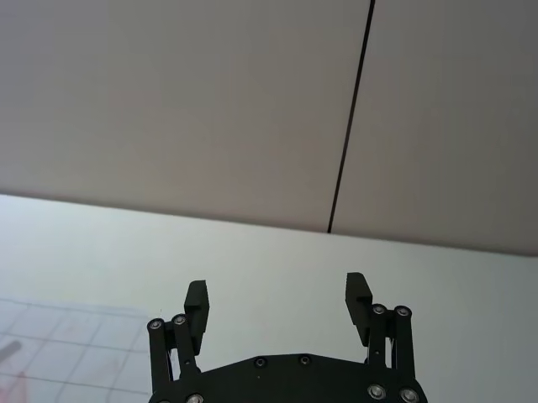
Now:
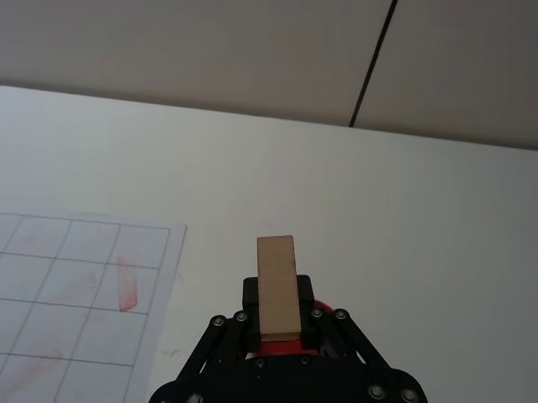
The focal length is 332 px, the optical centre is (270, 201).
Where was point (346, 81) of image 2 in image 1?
[319, 194]
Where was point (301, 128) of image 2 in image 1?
[285, 230]
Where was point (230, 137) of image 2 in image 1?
[227, 236]
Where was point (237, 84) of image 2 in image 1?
[235, 196]
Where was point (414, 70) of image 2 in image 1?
[369, 187]
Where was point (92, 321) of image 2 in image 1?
[97, 381]
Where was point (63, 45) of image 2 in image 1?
[108, 167]
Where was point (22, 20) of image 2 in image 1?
[84, 151]
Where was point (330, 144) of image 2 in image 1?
[308, 243]
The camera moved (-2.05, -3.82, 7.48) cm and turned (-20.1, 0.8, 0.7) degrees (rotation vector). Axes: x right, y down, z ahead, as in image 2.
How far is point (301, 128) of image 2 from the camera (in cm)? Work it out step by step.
In image 1: (285, 230)
Lens distortion: small
Without the rotation = (285, 230) rotated by (20.1, -0.8, -0.7) degrees = (280, 111)
Parallax in x = 280 - 301 = -21 px
Pixels from centre = 280 - 270 = 10 px
Depth = (focal length * move right - pixels from centre * move ahead) / parallax = (332 * (-2.05) - 10 * 7.48) / (-21) = (-680.6 - 74.8) / (-21) = -755.4 / (-21) = 36.0 cm
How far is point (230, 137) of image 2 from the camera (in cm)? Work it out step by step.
In image 1: (227, 236)
Lens distortion: small
Without the rotation = (227, 236) rotated by (20.1, -0.8, -0.7) degrees = (221, 118)
Parallax in y = 118 - 137 = -19 px
Pixels from centre = 118 - 201 = -83 px
Depth = (focal length * move down - pixels from centre * move ahead) / parallax = (332 * (-3.82) - (-83) * 7.48) / (-19) = (-1268.24 - (-620.84)) / (-19) = -647.4 / (-19) = 34.1 cm
